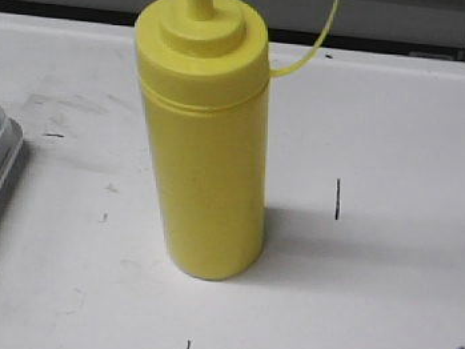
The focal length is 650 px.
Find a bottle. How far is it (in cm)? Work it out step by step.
Location: (203, 65)
Endpoints: (145, 117), (266, 109)
Apparent span = sqrt((266 - 145)^2 + (117 - 109)^2) = 121 px
Real span ≈ 5.8 cm
Distance = focal length * real span / apparent span = 650 * 5.8 / 121 = 31.2 cm
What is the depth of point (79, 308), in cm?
39.5
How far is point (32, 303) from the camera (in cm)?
39.4
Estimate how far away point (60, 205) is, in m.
0.439
